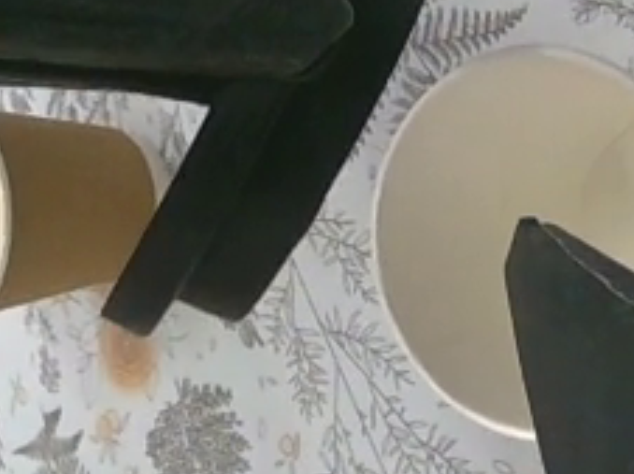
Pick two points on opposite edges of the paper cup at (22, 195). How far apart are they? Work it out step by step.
Real span ~ 7.2 cm
Edges: (4, 308), (35, 120)
Apparent span = sqrt((35 - 4)**2 + (308 - 120)**2) = 191 px
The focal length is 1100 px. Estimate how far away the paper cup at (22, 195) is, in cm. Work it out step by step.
Distance from the camera = focal length * real span / apparent span = 1100 * 7.2 / 191 = 41.5 cm
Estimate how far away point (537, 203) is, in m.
0.32
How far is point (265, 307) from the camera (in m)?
0.43
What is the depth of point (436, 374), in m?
0.26
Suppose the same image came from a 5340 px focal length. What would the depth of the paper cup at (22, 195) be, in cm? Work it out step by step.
Distance from the camera = focal length * real span / apparent span = 5340 * 7.2 / 191 = 201.3 cm
